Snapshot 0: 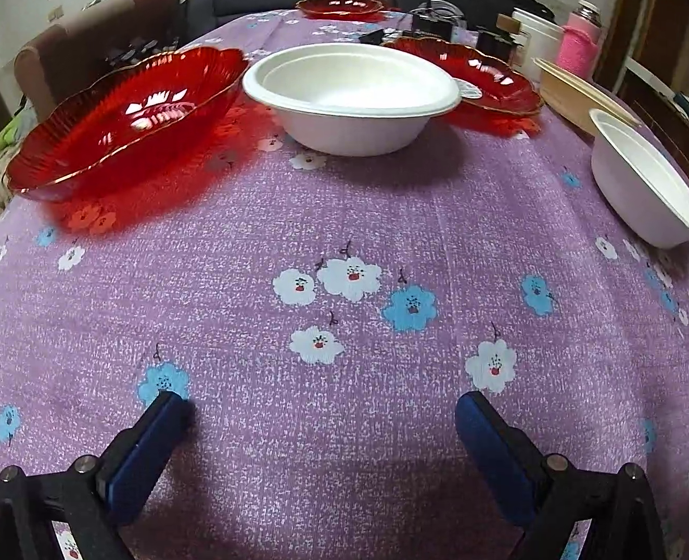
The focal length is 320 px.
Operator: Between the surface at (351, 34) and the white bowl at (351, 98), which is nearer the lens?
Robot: white bowl at (351, 98)
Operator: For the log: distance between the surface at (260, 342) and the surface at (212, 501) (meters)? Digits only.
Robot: 0.064
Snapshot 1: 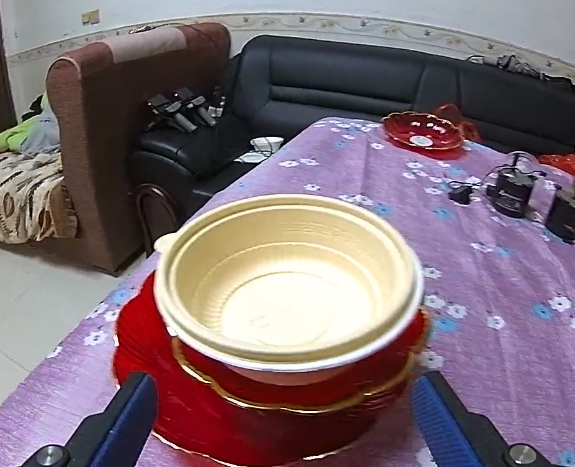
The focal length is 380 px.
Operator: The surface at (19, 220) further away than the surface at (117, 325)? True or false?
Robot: True
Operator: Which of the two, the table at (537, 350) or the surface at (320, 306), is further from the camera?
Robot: table at (537, 350)
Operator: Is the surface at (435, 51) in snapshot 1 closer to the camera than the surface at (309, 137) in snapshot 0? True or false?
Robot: False
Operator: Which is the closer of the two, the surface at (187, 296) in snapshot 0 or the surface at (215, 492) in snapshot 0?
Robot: surface at (215, 492) in snapshot 0
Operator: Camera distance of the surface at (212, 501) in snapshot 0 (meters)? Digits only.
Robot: 0.083
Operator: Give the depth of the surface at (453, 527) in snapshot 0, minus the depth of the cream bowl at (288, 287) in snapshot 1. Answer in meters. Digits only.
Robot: -0.177
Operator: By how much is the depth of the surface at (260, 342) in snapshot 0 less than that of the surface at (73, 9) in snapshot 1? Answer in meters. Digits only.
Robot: 1.851
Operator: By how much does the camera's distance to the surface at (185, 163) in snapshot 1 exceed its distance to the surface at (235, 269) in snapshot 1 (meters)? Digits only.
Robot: 1.037
